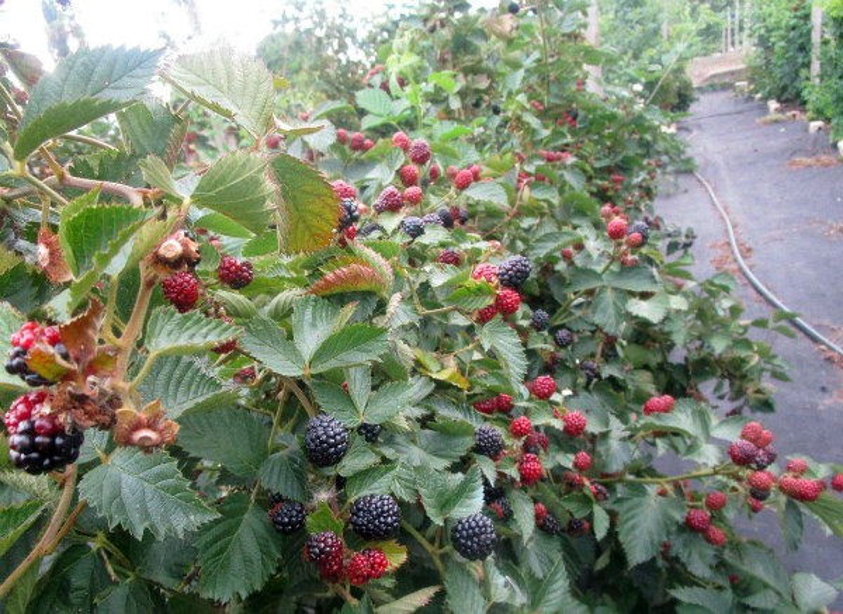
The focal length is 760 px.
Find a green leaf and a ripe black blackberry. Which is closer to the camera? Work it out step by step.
Green leaf: at (83, 93), depth ≈ 29.1 cm
Ripe black blackberry: at (44, 446), depth ≈ 21.9 cm
Comparison: 21.9 < 29.1
Closer: ripe black blackberry
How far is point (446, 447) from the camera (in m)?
0.375
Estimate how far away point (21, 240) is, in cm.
33.1
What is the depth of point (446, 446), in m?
0.375
